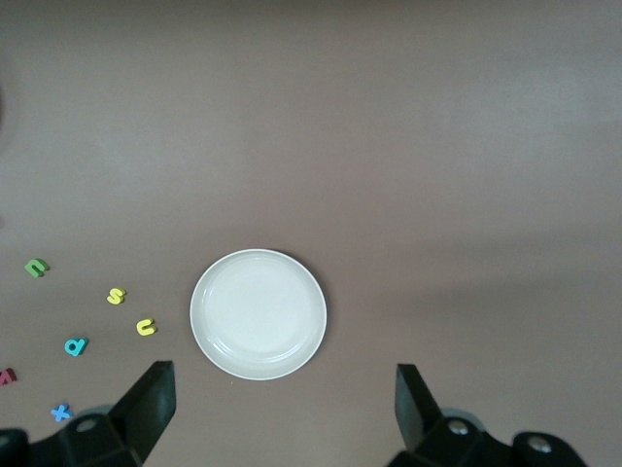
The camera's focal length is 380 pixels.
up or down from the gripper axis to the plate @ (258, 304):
down
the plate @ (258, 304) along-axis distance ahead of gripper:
389mm
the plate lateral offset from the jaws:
left: 68mm
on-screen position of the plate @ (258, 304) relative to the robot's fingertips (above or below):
above
